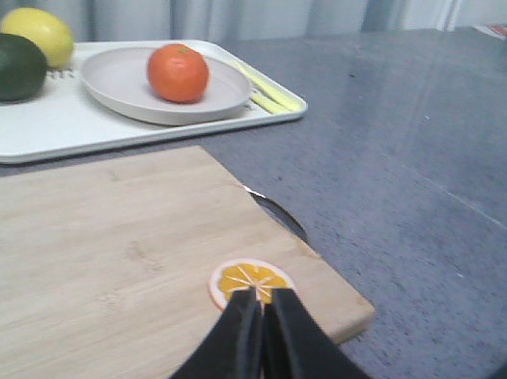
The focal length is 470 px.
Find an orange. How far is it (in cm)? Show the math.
Location: (179, 72)
Endpoints: (147, 73), (209, 73)
Size in pixels = 209 - 147 = 62 px
True size ~ 7.0 cm
Distance from the camera = focal length * true size / size in pixels = 470 * 7.0 / 62 = 53.1 cm
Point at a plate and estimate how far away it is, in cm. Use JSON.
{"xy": [114, 79], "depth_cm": 59.2}
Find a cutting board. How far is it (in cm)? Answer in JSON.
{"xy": [84, 262], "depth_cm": 31.1}
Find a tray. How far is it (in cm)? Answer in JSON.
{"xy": [63, 122], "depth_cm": 48.6}
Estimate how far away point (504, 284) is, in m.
0.388
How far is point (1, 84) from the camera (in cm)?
47.5
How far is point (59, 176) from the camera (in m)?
0.386
